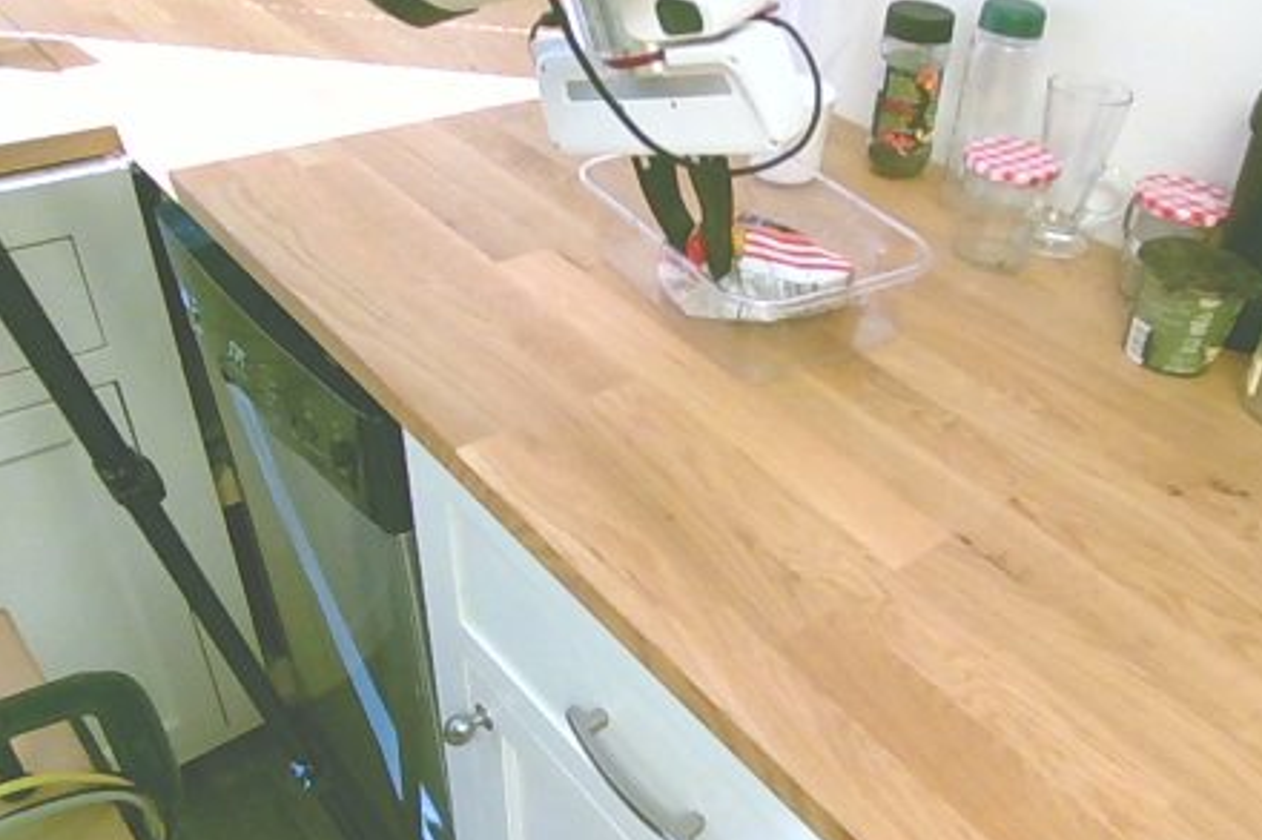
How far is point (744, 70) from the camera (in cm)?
66.8
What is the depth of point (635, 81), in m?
0.729
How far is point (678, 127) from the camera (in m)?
0.729
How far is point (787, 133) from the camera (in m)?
0.693
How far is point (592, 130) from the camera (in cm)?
77.1
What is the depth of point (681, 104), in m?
0.717
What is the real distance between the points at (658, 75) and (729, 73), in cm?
5.9
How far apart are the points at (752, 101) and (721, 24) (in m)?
0.052
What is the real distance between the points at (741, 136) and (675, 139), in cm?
5.4
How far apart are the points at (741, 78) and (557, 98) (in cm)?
16.2
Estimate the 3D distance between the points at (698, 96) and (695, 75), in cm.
1.2
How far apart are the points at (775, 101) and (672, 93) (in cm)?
7.7
